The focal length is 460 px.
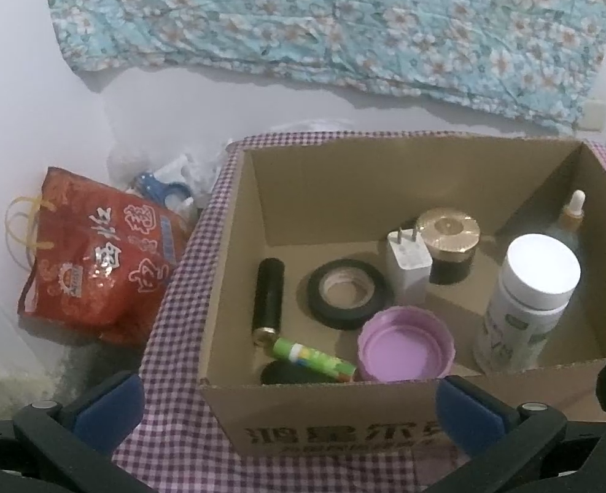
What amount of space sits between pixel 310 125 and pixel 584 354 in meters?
0.849

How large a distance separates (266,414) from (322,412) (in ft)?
0.099

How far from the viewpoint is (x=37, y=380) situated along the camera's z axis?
2.859 ft

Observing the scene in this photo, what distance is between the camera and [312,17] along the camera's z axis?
33.69 inches

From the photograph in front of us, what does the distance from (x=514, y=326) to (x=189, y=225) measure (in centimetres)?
84.0

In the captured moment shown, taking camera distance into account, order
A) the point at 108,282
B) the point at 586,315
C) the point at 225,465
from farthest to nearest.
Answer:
1. the point at 108,282
2. the point at 586,315
3. the point at 225,465

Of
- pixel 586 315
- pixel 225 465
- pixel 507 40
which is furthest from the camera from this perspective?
pixel 507 40

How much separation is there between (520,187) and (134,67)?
2.989ft

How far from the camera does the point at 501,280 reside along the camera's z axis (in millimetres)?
265

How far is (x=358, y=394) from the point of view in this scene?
223 millimetres

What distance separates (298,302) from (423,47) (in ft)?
2.340

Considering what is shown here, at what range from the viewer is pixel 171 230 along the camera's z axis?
0.930 meters

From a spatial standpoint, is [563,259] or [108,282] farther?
[108,282]

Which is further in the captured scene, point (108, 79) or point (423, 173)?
point (108, 79)

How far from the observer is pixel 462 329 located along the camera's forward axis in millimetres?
351

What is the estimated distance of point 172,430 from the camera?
312 mm

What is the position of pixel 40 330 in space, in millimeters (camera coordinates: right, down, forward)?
(-538, 166, 835)

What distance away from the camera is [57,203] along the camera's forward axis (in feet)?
2.494

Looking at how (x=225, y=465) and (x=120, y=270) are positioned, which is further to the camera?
(x=120, y=270)

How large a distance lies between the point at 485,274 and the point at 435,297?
0.056 meters

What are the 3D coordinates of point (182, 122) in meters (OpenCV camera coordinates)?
(-0.287, -0.301, 1.068)

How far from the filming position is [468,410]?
0.368 feet

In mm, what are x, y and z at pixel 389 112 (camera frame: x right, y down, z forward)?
(195, -303, 1009)
